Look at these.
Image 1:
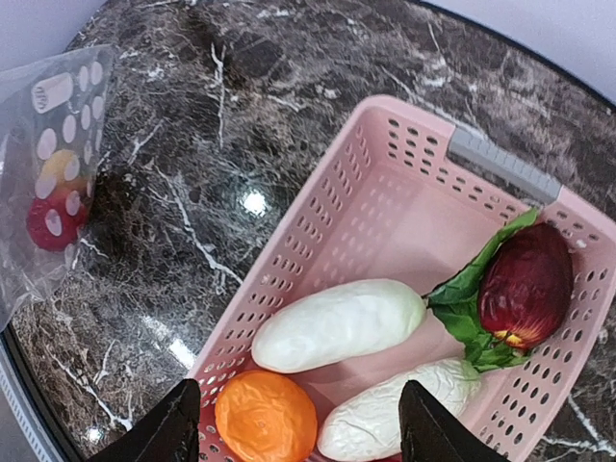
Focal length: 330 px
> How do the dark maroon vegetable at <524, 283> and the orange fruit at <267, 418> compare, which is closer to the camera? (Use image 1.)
The dark maroon vegetable.
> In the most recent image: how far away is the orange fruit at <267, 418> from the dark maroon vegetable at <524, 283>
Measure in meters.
About 0.190 metres.
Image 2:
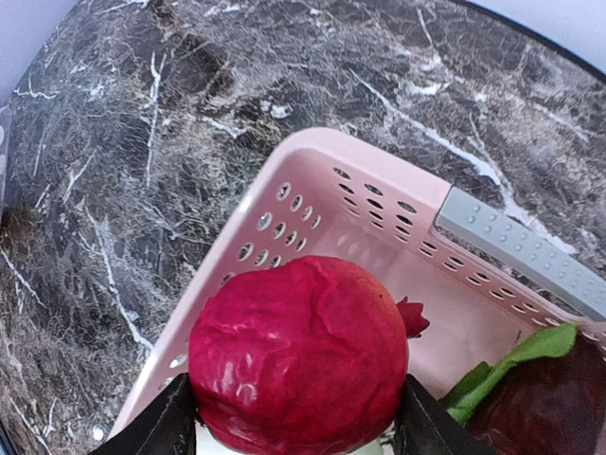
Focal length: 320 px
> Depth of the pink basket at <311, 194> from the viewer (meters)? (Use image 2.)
About 0.153 metres.
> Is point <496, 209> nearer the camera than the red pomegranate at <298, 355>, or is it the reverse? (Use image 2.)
The red pomegranate at <298, 355>.
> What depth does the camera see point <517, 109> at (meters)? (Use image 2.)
About 0.174 metres.
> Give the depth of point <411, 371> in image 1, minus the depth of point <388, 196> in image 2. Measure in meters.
0.088 metres.
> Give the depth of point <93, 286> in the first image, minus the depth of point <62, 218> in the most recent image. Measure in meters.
0.055 metres.
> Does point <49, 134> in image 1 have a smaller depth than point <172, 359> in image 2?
No.
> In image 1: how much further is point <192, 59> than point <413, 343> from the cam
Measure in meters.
About 0.141 metres.
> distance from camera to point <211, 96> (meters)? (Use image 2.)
About 0.253 metres.
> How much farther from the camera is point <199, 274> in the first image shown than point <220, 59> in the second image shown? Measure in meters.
0.043 metres.
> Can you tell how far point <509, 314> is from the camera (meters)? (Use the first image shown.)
About 0.172 metres.
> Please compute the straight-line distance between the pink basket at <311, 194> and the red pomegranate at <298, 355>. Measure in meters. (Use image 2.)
About 0.093 metres.
